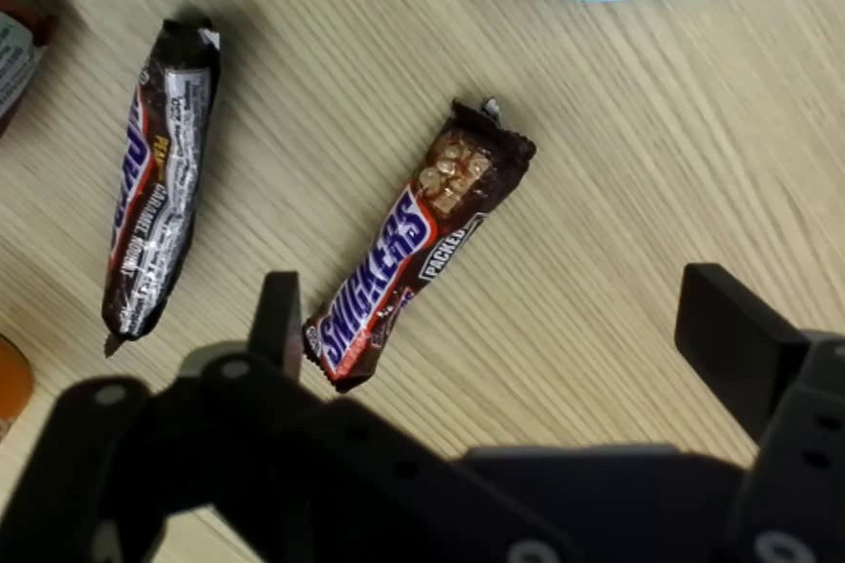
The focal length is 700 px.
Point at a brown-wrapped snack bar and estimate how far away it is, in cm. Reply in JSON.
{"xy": [469, 174], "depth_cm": 25.0}
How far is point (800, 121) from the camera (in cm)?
26.1
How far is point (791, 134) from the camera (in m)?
0.26
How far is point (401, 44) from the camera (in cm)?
25.6
